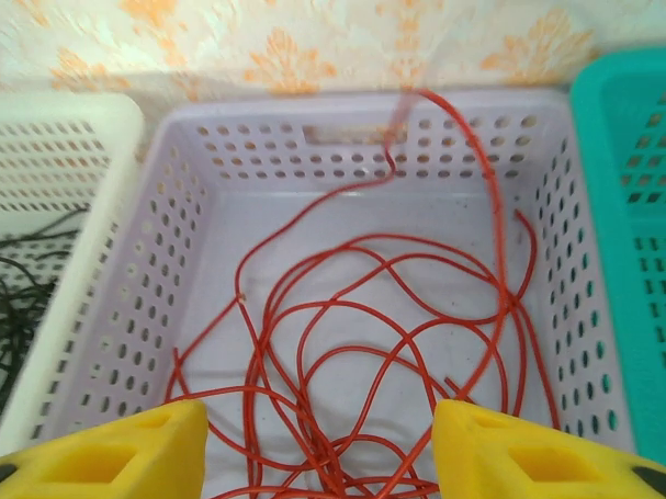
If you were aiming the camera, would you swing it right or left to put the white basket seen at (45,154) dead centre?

left

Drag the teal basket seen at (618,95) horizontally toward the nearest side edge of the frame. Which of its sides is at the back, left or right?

left

